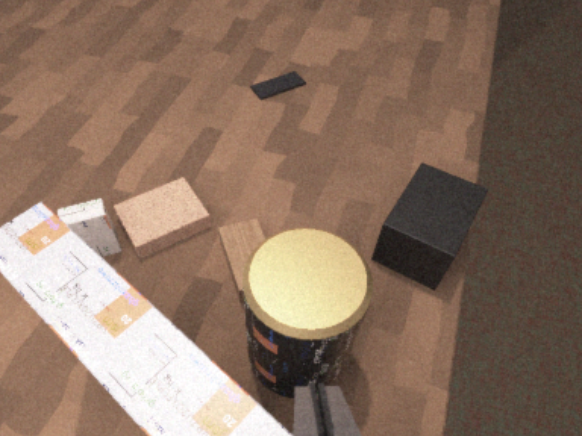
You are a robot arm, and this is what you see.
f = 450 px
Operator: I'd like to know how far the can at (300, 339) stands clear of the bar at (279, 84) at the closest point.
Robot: 0.268m
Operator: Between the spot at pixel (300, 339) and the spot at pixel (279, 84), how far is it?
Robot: 0.380m
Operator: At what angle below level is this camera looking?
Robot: 51°
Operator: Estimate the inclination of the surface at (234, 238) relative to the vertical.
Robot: 90°
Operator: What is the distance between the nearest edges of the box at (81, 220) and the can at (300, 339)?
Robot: 0.139m
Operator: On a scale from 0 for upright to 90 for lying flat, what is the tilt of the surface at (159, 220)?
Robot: 90°
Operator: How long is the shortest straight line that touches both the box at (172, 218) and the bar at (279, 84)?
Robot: 0.155m
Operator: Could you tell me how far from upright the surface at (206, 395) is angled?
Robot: 90°
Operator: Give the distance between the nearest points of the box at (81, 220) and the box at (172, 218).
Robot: 0.007m
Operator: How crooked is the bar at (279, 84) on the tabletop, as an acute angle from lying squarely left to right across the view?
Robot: 31°
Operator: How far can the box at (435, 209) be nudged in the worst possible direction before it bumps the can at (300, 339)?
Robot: 0.071m
